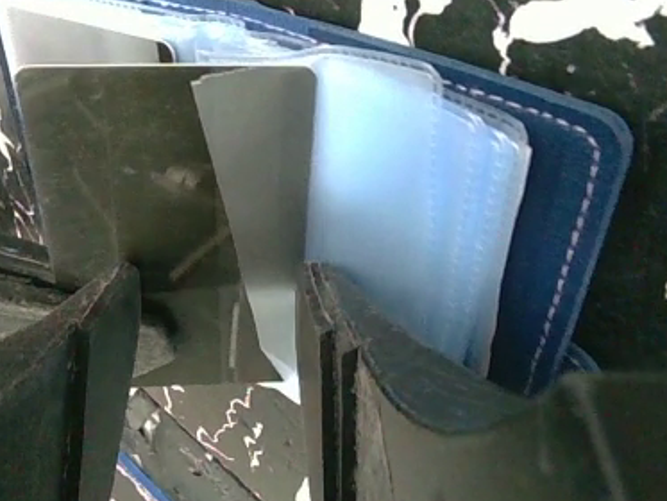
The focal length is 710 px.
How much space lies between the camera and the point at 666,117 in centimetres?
9.7

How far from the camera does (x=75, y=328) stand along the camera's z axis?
98 mm

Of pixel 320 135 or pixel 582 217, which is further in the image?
pixel 320 135

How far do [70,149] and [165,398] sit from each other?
0.488ft

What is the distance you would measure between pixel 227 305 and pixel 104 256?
0.095 feet

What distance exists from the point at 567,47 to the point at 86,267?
10.1cm

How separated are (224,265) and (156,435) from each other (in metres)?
0.165

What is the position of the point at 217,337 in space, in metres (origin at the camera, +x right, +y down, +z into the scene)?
(-0.027, 0.020, 0.160)

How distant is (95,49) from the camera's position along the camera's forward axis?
0.152m

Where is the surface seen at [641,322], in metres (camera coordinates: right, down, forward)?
(0.047, 0.011, 0.115)

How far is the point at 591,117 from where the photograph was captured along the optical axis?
0.323 ft

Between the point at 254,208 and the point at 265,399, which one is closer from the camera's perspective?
the point at 254,208

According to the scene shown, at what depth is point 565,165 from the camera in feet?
0.341

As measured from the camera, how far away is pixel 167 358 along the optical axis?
16.0 cm

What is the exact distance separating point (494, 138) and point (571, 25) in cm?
1.8

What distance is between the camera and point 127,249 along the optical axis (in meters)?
0.144

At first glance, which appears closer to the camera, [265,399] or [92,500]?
[92,500]

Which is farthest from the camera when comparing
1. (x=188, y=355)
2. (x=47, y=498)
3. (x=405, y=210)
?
(x=188, y=355)

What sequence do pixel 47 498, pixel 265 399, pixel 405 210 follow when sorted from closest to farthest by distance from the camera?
pixel 47 498, pixel 405 210, pixel 265 399

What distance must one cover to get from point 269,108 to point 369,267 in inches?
1.38

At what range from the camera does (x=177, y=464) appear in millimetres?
288

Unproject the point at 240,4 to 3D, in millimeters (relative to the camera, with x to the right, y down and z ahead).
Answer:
(-18, -48, 133)

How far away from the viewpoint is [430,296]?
0.126 meters
